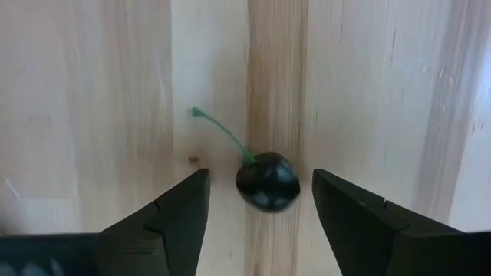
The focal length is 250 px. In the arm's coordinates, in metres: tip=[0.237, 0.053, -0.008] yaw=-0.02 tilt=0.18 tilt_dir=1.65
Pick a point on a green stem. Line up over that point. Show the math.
Green stem: at (231, 136)
Where the gripper would land: (267, 180)
Error right in the picture ≈ -0.015 m
Error up in the picture ≈ 0.019 m
Picture right, in the arm's axes = (cos(yaw), sin(yaw)) = (cos(-0.02), sin(-0.02)) = (1.000, -0.020)
Picture up, in the arm's axes = (-sin(yaw), cos(yaw)) = (0.020, 1.000)
Move = error right × picture right + error up × picture up = -0.015 × (1.000, -0.020) + 0.019 × (0.020, 1.000) = (-0.015, 0.019) m
Target = tip + move = (0.237, 0.053) + (-0.015, 0.019) = (0.222, 0.072) m
Distance to move = √((-0.015)² + 0.019²) = 0.024 m
Lined up already (within 0.02 m)? 0.024 ≥ 0.02, so no
